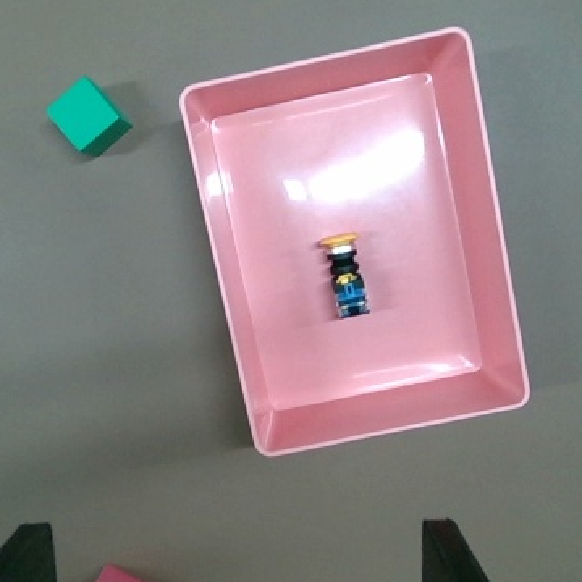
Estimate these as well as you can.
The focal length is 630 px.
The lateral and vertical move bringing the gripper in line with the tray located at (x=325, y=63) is 5 centimetres to the right and 21 centimetres up.
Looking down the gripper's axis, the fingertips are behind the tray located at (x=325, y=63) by 38 centimetres.
